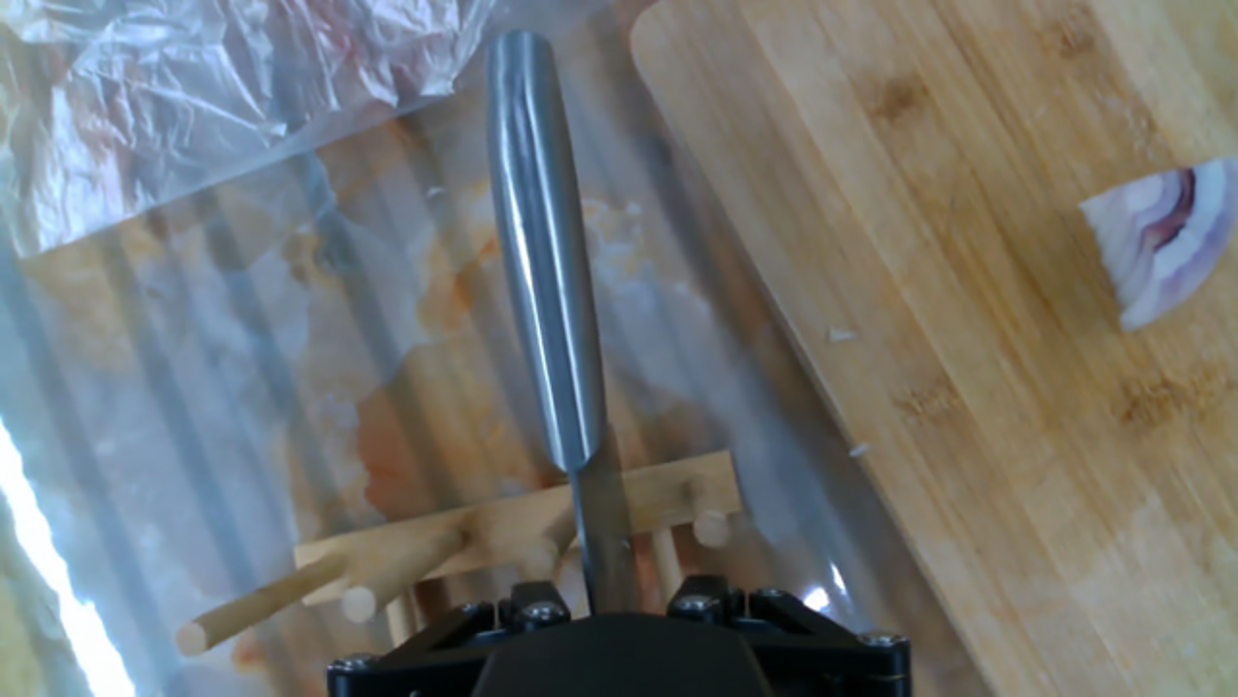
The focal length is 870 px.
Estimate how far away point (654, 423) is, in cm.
31.7
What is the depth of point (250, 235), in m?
0.325
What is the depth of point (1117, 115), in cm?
29.2
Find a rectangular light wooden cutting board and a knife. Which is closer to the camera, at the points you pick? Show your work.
Rectangular light wooden cutting board: at (904, 128), depth ≈ 29.6 cm
Knife: at (538, 215), depth ≈ 22.2 cm
Compare the depths: 22.2 < 29.6
Closer: knife
